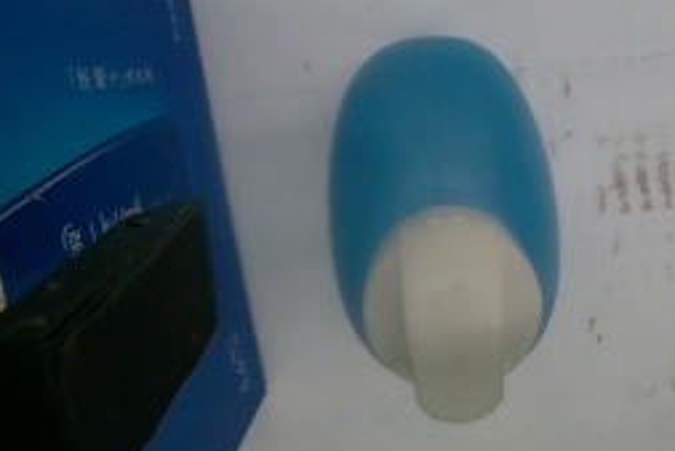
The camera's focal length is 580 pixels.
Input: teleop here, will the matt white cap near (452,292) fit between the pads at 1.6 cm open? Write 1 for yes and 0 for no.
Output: 0
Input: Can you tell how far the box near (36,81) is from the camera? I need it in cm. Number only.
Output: 15.5
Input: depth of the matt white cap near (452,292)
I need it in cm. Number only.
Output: 10.3
